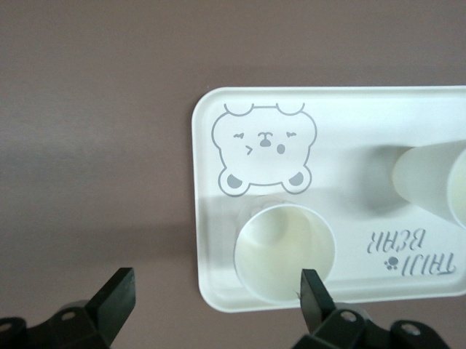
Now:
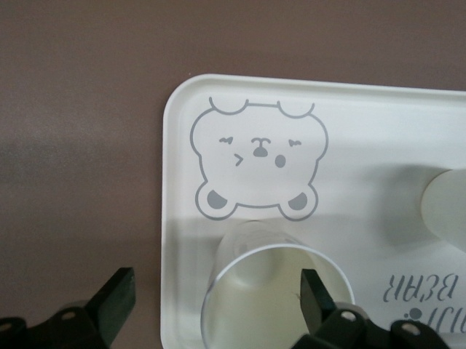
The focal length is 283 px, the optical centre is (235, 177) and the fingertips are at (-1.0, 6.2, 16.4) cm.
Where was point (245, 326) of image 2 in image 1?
[261, 271]
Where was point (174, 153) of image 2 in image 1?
[200, 148]
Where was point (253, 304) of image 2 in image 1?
[266, 257]
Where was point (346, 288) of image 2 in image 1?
[336, 244]
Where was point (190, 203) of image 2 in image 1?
[214, 185]
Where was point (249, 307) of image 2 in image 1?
[264, 259]
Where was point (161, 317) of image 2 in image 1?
[198, 273]
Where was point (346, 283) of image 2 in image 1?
[335, 239]
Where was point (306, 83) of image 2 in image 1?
[297, 88]
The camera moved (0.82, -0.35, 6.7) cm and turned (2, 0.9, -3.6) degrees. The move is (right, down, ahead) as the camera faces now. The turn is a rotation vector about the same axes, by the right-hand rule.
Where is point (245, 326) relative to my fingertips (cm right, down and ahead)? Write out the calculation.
Match in image 1: (261, 271)
Lens distortion: small
Corrected for the turn = (261, 271) rotated by (-2, -0.9, 3.6) degrees = (250, 283)
Disparity in y = 283 − 326 = -43 px
Pixels from centre = 283 − 177 = 106 px
Depth = (focal length × move down − pixels from centre × move ahead) ÷ disparity = (283 × (-0.35) − 106 × 6.7) ÷ (-43) = (-99.05 − 710.2) ÷ (-43) = -809.25 ÷ (-43) = 18.8 cm
Right of the camera = (x − centre x) × depth ÷ focal length = (245 − 235) × 18.8 ÷ 283 = 0.7 cm
Down from the camera = (y − centre y) × depth ÷ focal length = (326 − 177) × 18.8 ÷ 283 = 9.9 cm
From the fingertips = (right, down, depth) − fingertips = (0.7, 9.9, 18.8) − (-1.0, 6.2, 16.4) = (1.7, 3.7, 2.4) cm
Between the fingers? no
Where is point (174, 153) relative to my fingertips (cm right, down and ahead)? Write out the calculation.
Match in image 1: (200, 148)
Lens distortion: small
Corrected for the turn = (200, 148) rotated by (-2, -0.9, 3.6) degrees = (197, 156)
Disparity in x = 197 − 174 = 23 px
Pixels from centre = 197 − 235 = -38 px
Depth = (focal length × move right − pixels from centre × move ahead) ÷ disparity = (283 × 0.82 − (-38) × 6.7) ÷ 23 = (232.06 − (-254.6)) ÷ 23 = 486.66 ÷ 23 = 21.2 cm
Right of the camera = (x − centre x) × depth ÷ focal length = (174 − 235) × 21.2 ÷ 283 = -4.6 cm
Down from the camera = (y − centre y) × depth ÷ focal length = (153 − 177) × 21.2 ÷ 283 = -1.8 cm
From the fingertips = (right, down, depth) − fingertips = (-4.6, -1.8, 21.2) − (-1.0, 6.2, 16.4) = (-3.6, -8.0, 4.8) cm
Between the fingers? no
